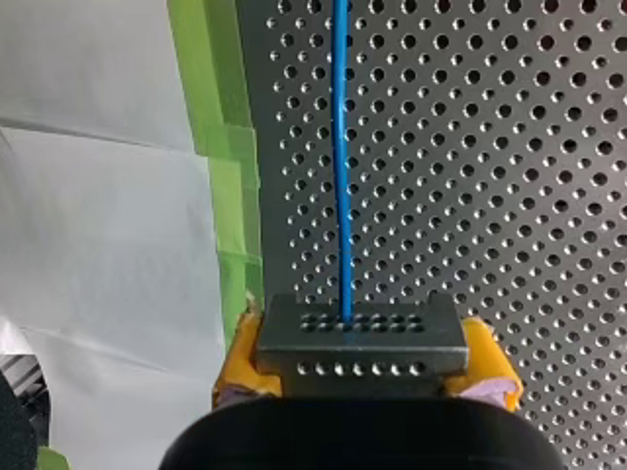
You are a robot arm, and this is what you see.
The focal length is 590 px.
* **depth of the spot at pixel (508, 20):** 337 millimetres
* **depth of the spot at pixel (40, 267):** 604 millimetres
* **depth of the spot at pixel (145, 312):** 570 millimetres
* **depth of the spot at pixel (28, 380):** 728 millimetres
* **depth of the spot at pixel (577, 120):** 347 millimetres
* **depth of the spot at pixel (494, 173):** 382 millimetres
